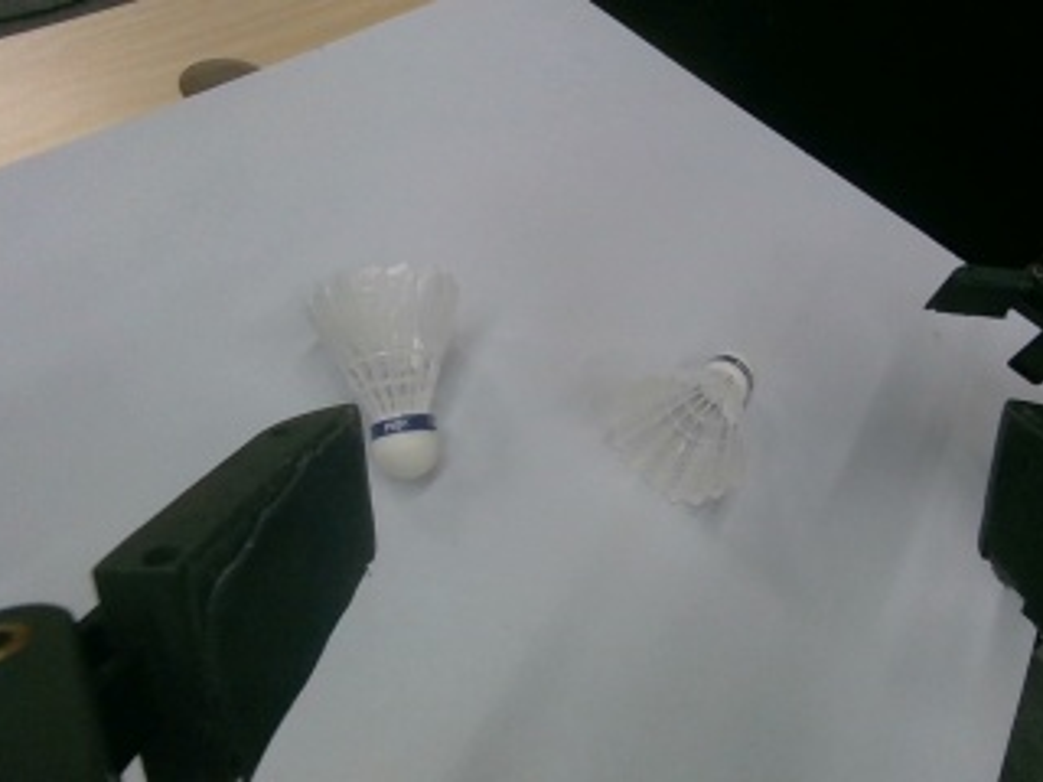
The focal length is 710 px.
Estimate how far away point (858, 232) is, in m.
0.463
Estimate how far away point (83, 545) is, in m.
0.244
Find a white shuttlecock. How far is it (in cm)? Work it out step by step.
Pixel: (382, 311)
Edges: (382, 268), (382, 470)
Size in the image = 470 - 268 = 202 px
Real size ≈ 7.8 cm
Depth = focal length * real size / size in the image = 710 * 7.8 / 202 = 27.4 cm
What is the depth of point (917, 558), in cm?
34.4
